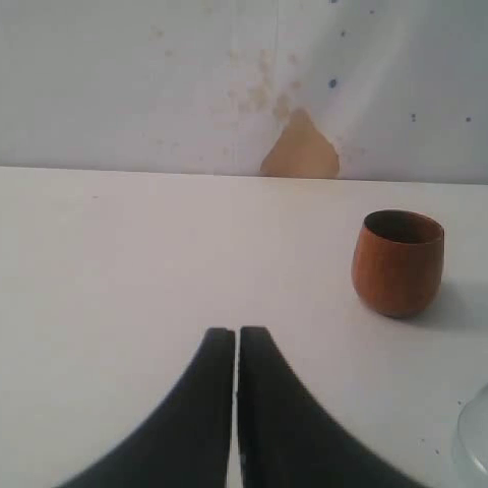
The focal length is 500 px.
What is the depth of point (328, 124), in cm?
70.3
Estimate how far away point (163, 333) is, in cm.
42.1
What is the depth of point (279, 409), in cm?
8.0
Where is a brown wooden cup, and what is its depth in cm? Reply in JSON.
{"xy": [398, 262], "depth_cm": 41.0}
